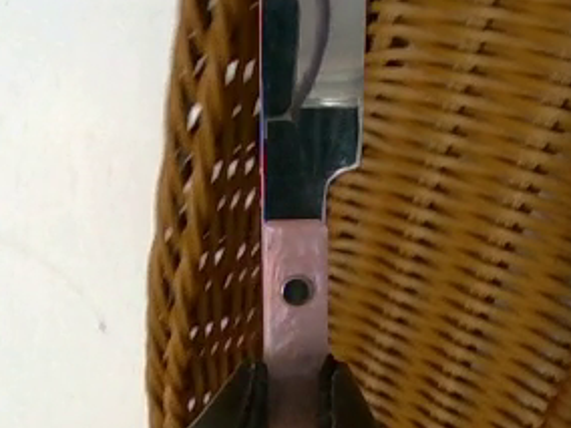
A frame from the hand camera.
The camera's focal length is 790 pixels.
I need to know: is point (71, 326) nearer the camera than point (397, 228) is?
No
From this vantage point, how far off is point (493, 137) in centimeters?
21.4cm
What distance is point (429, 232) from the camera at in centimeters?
23.2cm
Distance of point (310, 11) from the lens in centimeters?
13.1cm
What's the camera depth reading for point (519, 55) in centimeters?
20.6cm
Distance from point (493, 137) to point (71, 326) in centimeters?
25.2cm
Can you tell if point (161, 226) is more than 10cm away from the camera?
Yes
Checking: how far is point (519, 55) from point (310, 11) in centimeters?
9.5cm
